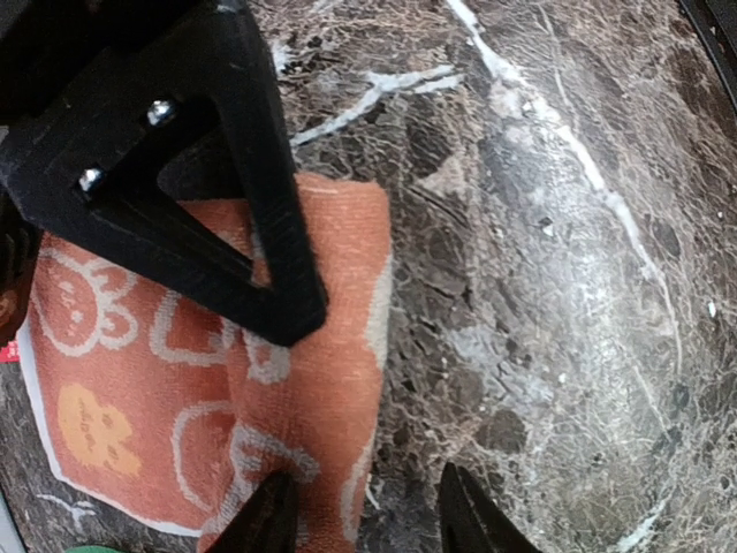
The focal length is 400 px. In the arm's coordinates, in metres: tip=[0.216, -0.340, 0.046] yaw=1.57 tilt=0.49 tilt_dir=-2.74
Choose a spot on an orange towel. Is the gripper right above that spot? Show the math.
Orange towel: at (167, 408)
Spot straight below the gripper: (387, 441)
Error right in the image: about -0.073 m
Error up in the image: about 0.011 m
Image right, in the arm's axes = (cos(yaw), sin(yaw)) = (cos(1.57), sin(1.57)) = (0.001, 1.000)
Image up, in the arm's axes = (-sin(yaw), cos(yaw)) = (-1.000, 0.001)
Move = error right * image right + error up * image up = -0.073 * (0.001, 1.000) + 0.011 * (-1.000, 0.001) = (-0.011, -0.073) m
Goal = tip + move = (0.216, -0.340) + (-0.011, -0.073) = (0.205, -0.413) m
Distance to move = sqrt((-0.011)^2 + (-0.073)^2) = 0.074 m
Lined up (within 0.02 m)? 0.074 >= 0.02, so no
